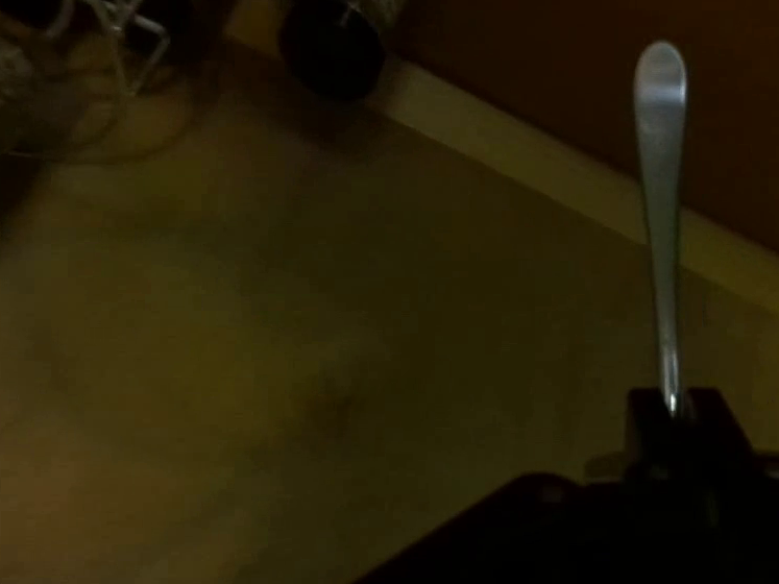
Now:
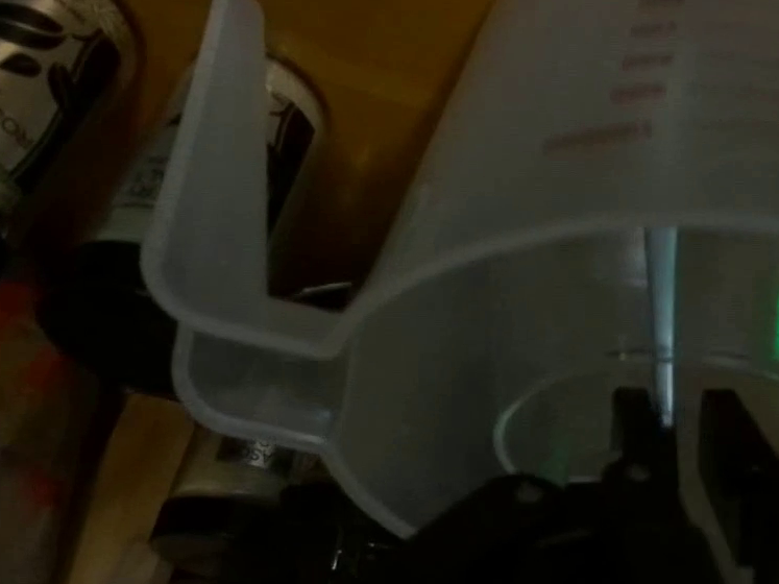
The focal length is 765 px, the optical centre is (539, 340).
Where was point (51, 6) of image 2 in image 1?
out of view
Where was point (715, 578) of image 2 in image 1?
on the gripper
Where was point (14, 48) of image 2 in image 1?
out of view
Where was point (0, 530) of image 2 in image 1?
out of view
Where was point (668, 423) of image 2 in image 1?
on the gripper
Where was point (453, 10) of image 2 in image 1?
out of view
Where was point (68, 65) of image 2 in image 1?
out of view
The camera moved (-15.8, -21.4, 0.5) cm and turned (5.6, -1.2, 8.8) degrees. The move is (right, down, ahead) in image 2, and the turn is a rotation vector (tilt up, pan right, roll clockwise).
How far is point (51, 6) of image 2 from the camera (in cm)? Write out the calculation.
Match in image 1: out of view, so can't triangulate
Depth ≈ 19.6 cm
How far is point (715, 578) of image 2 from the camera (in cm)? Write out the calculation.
Match in image 1: it moves with the camera, so can't triangulate
Depth ≈ 9.3 cm
